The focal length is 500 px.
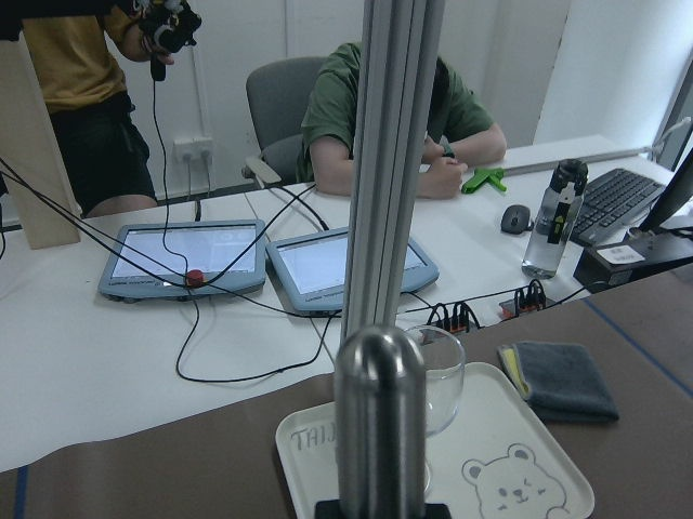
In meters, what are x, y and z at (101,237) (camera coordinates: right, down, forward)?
(-0.514, -0.053, 1.053)

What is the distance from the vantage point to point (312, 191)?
49.87 inches

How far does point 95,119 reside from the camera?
1316 millimetres

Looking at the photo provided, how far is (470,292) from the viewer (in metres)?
0.968

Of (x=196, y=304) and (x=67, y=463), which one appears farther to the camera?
(x=196, y=304)

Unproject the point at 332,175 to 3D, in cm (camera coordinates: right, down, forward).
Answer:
(-3.5, -21.4, 123.8)

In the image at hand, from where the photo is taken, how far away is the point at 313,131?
127.1cm

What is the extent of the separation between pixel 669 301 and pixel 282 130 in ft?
4.471

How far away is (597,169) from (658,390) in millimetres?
937

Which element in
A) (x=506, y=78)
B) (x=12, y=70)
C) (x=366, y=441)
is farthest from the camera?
(x=506, y=78)

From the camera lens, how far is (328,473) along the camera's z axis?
549mm

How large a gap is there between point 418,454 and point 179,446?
52.4 centimetres

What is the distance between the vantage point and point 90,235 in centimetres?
100.7

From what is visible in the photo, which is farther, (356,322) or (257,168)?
(257,168)

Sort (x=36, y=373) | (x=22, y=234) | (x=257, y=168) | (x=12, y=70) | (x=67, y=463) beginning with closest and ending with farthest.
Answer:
(x=67, y=463) → (x=36, y=373) → (x=12, y=70) → (x=22, y=234) → (x=257, y=168)

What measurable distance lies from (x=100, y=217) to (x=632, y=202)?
1.270 meters

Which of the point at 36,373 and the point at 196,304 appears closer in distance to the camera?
the point at 36,373

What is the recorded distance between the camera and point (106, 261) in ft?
3.267

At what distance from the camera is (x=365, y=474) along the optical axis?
0.114 metres

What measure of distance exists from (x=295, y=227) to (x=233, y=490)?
678 mm

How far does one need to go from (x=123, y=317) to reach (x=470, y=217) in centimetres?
77.9

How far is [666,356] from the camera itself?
0.720 m

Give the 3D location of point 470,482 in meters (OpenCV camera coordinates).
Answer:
(0.134, 0.241, 0.549)
